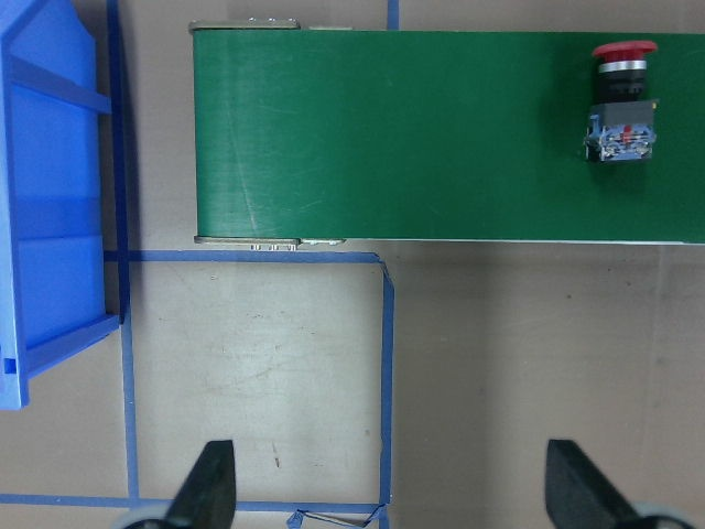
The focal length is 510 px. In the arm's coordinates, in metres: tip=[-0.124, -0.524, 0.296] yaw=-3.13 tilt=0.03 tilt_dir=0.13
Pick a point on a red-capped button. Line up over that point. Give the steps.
Red-capped button: pixel (630, 50)
Going straight down, the gripper lands at: (380, 293)
Error right in the picture ≈ 0.169 m
Error up in the picture ≈ 0.182 m
Picture right, in the arm's axes = (cos(yaw), sin(yaw)) = (cos(-3.13), sin(-3.13)) = (-1.000, -0.012)
Picture up, in the arm's axes = (-sin(yaw), cos(yaw)) = (0.012, -1.000)
Move = error right × picture right + error up × picture up = 0.169 × (-1.000, -0.012) + 0.182 × (0.012, -1.000) = (-0.167, -0.184) m
New position = tip + move = (-0.124, -0.524) + (-0.167, -0.184) = (-0.291, -0.708) m
Length of the move = √((-0.167)² + (-0.184)²) = 0.248 m
Already lined up (within 0.02 m)? 0.248 ≥ 0.02, so no
